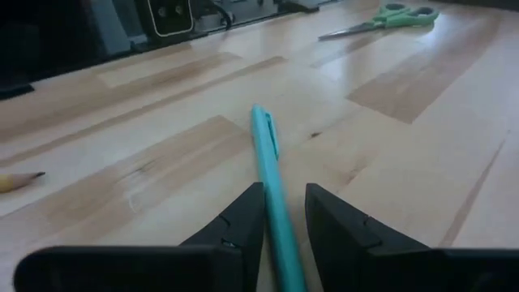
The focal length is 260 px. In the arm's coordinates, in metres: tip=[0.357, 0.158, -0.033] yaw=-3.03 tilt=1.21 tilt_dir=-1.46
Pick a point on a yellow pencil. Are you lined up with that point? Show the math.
Yellow pencil: at (13, 182)
Where the gripper would land, going straight down: (284, 192)
Gap right in the picture ≈ -0.114 m
Gap up in the picture ≈ 0.002 m
Picture right, in the arm's axes = (cos(yaw), sin(yaw)) = (cos(-3.03), sin(-3.03)) = (-0.994, -0.111)
Picture up, in the arm's axes = (-sin(yaw), cos(yaw)) = (0.111, -0.994)
Move = gap right × picture right + gap up × picture up = -0.114 × (-0.994, -0.111) + 0.002 × (0.111, -0.994) = (0.114, 0.011) m
New position = tip + move = (0.357, 0.158) + (0.114, 0.011) = (0.471, 0.169) m
Distance to move = √(0.114² + 0.011²) = 0.115 m
Lined up (within 0.02 m)? 0.115 ≥ 0.02, so no
